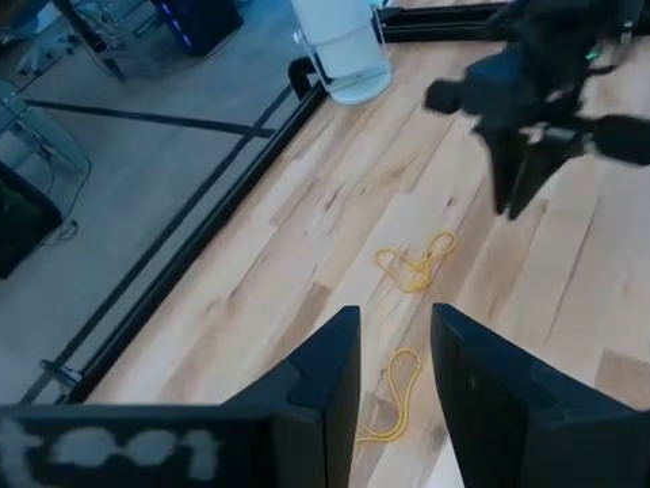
Roughly how far is the spot at pixel (451, 372) from the spot at pixel (49, 214) in the actual scene? (in m)
2.92m.
Depth of the spot at pixel (252, 95) from the viewer? (in m)
2.64m.
Estimate depth: the spot at pixel (159, 109). (in m)
3.03m.
depth of the spot at pixel (629, 255)
(in m)
0.38m.
distance from the spot at pixel (629, 255) to the spot at pixel (159, 109)? (in m)
3.13m.
From this vantage point, how far off is the spot at pixel (62, 161)? (in m)
2.98m.
If I'm looking through this camera, how far away is the spot at pixel (389, 326)? (in m)
0.44m.
Quick check: how far is the spot at pixel (252, 95) from the spot at pixel (389, 326)? (in m)
2.45m.
